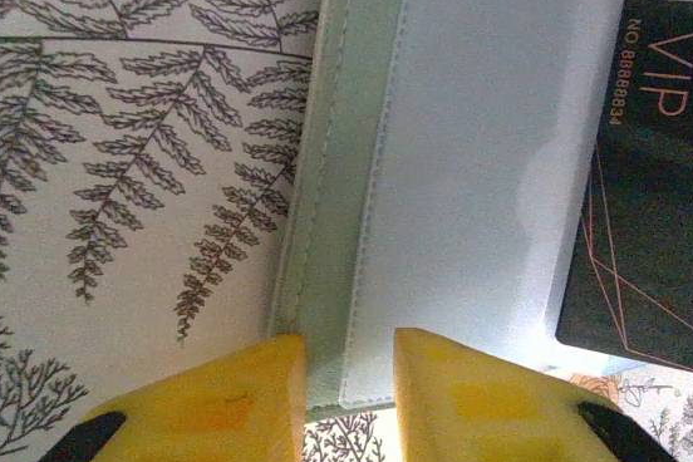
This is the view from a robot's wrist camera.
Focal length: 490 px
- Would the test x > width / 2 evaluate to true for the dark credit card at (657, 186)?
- Yes
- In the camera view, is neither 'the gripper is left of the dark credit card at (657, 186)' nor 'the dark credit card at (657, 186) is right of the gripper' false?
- Yes
